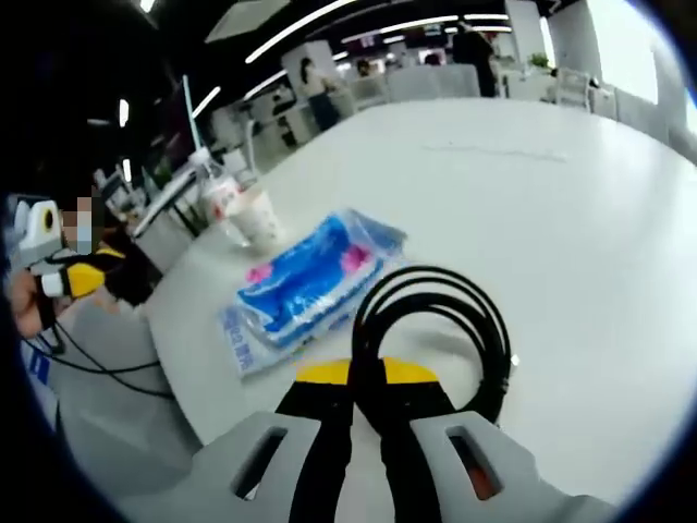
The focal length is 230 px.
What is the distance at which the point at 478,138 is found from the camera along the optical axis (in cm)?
38.3

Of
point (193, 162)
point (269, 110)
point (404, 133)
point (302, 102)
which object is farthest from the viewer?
point (269, 110)

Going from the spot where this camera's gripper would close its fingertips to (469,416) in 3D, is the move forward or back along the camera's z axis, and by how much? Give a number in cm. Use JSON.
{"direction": "back", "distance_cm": 7.6}

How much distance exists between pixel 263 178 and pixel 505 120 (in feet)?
2.31

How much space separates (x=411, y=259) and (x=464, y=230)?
0.07m

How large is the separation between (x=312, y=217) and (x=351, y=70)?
3.46 meters

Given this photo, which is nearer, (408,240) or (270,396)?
(270,396)

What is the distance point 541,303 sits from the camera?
143mm

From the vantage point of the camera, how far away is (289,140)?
3823 mm

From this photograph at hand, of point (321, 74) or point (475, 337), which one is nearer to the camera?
point (475, 337)

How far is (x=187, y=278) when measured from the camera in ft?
1.19

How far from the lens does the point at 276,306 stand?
20.7 centimetres

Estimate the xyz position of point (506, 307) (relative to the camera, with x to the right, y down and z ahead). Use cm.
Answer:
(11.9, 4.2, 15.5)

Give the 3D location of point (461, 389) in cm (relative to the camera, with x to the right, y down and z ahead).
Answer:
(7.0, 9.1, 12.7)

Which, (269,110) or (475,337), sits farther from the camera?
(269,110)

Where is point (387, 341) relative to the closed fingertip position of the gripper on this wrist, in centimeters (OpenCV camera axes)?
(1.2, 1.2, 4.6)

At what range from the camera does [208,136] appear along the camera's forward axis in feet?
11.62

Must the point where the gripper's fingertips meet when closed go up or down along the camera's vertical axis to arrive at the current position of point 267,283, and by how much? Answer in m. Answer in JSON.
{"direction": "up", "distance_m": 0.029}

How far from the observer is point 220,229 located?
464mm

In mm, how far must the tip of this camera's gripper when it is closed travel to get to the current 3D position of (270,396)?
116

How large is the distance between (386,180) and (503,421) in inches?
13.79

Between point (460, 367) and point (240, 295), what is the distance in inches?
7.75

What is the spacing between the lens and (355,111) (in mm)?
2568

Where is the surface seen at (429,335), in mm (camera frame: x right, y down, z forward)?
(55, 61, 165)

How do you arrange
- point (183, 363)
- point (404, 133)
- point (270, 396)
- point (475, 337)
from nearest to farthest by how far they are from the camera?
point (475, 337) < point (270, 396) < point (183, 363) < point (404, 133)

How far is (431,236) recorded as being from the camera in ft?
0.78

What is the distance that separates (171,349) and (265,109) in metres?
4.73
